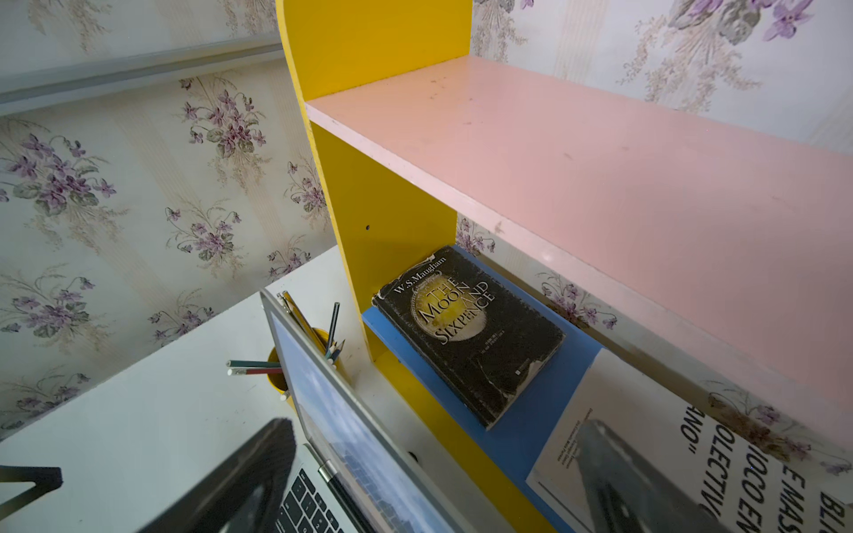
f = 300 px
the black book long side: 22 cm.
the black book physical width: 15 cm.
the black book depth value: 38 cm.
